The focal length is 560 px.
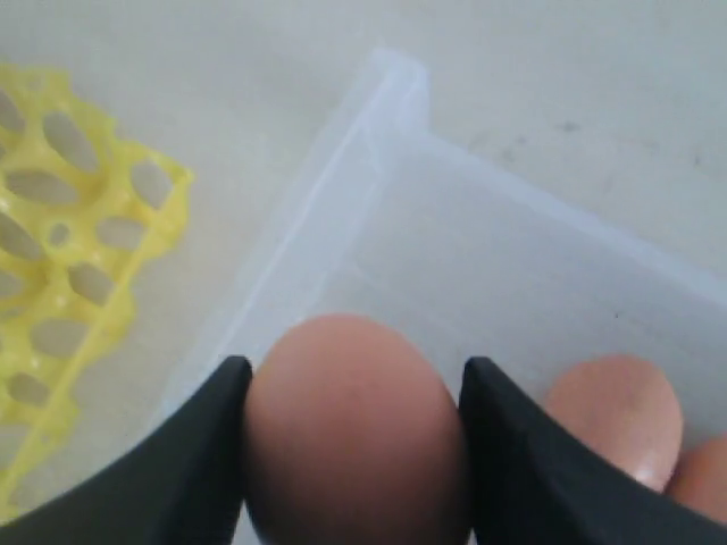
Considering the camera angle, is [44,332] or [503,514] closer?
[503,514]

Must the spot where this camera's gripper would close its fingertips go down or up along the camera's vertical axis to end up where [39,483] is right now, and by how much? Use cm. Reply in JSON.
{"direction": "down", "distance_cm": 6.6}

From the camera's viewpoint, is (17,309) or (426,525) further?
(17,309)

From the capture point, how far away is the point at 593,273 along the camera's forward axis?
0.725ft

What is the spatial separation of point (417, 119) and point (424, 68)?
0.98 inches

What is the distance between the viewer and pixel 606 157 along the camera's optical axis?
23.0cm

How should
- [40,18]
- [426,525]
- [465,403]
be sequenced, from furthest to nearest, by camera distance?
[40,18], [465,403], [426,525]

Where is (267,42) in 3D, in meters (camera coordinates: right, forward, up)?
(-0.046, 0.272, 0.099)

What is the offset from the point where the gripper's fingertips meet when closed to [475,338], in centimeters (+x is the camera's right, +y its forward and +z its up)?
(4.6, 10.3, -0.4)

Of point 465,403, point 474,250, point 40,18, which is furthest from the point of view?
point 40,18

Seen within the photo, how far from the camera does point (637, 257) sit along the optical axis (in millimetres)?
219

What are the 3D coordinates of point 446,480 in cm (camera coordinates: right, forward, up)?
(1.4, 9.2, -3.8)

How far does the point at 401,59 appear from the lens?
0.840ft

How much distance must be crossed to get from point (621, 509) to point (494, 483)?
3.1 centimetres

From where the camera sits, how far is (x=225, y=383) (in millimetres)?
104

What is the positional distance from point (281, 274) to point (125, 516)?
0.585ft

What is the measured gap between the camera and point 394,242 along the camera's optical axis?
238mm

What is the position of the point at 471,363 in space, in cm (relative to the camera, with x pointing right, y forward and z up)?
(2.2, 11.4, -2.4)

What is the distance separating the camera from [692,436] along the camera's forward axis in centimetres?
20.1

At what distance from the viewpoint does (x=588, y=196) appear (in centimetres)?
22.8

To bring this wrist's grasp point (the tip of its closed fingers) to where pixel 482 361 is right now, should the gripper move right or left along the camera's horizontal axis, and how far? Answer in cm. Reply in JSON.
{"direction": "right", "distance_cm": 2.5}

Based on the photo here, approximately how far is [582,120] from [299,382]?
18.8 cm

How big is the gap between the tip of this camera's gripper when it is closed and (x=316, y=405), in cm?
2.9

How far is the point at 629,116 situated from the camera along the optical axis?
0.232m

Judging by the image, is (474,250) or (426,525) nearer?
(426,525)

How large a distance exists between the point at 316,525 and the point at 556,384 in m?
0.126
